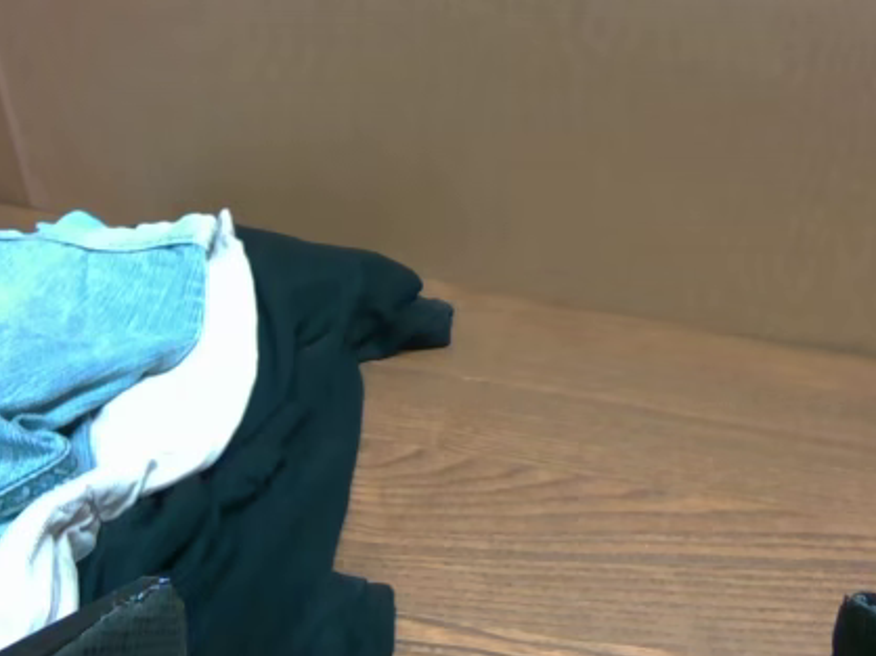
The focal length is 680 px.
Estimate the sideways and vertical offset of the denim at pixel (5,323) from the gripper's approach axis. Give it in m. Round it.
0.26 m left, then 0.05 m down.
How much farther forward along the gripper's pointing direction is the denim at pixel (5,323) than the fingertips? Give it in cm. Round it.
Approximately 25 cm.
